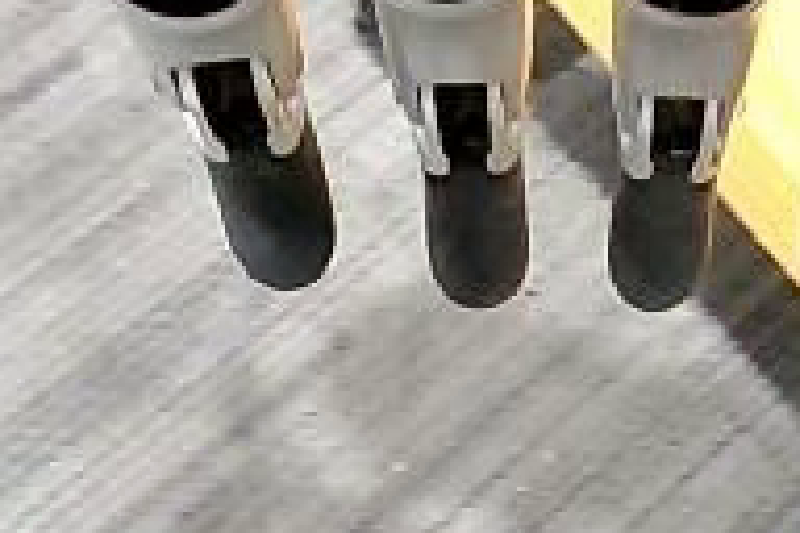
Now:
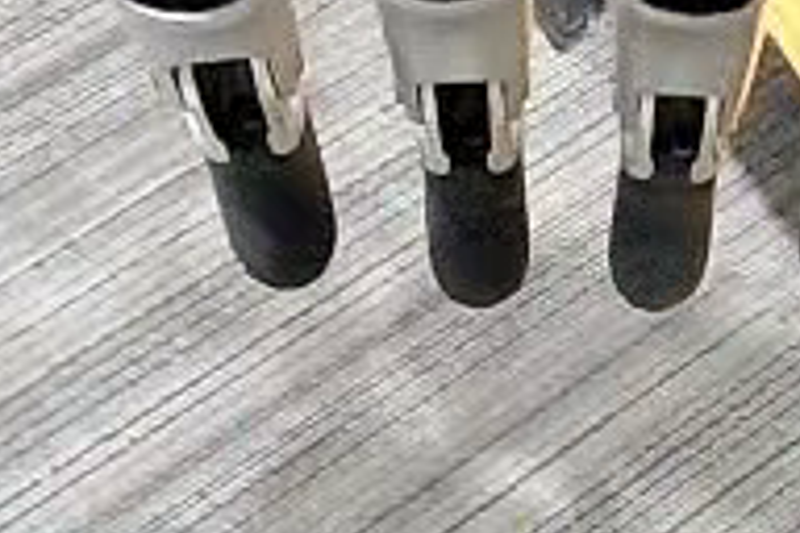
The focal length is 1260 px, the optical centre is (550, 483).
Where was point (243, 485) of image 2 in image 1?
out of view
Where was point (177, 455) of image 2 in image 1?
out of view
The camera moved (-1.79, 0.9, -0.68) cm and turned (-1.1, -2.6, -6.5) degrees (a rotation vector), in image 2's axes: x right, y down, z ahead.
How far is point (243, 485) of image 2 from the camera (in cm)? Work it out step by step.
In image 1: out of view, so can't triangulate
Depth by eye ~ 58.5 cm
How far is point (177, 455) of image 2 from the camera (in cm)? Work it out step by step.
In image 1: out of view, so can't triangulate
Depth by eye ~ 58.5 cm
